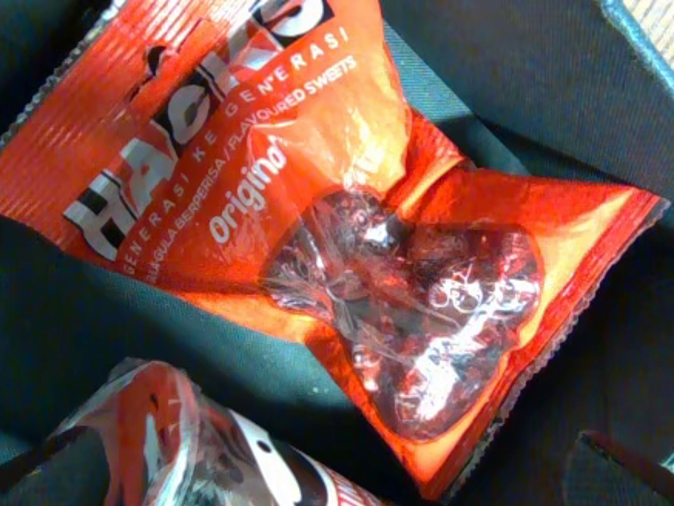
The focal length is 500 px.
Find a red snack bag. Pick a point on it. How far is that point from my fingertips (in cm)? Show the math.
Where the fingertips would meet: at (326, 454), depth ~ 9.5 cm
Red snack bag: at (224, 162), depth ~ 11.4 cm
Forward = object depth - fingertip depth = 11.4 - 9.5 = 1.9 cm
Right of the fingertips ~ -2.3 cm
Down from the fingertips ~ -6.0 cm
Total distance = sqrt(forward**2 + right**2 + down**2) = sqrt(1.9**2 + (-2.3)**2 + (-6.0)**2) = 6.7 cm
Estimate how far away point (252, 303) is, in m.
0.12
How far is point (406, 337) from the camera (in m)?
0.13
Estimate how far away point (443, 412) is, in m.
0.14
